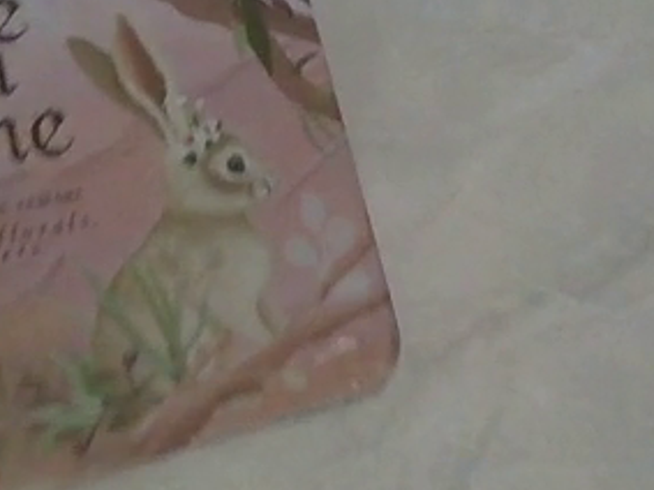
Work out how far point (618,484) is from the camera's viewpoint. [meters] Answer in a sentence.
The range from the camera to point (618,484) is 0.300 m.
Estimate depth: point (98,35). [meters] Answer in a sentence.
Point (98,35) appears at a camera distance of 0.207 m.
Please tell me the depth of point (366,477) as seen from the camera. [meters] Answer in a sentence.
The photo places point (366,477) at a depth of 0.283 m.
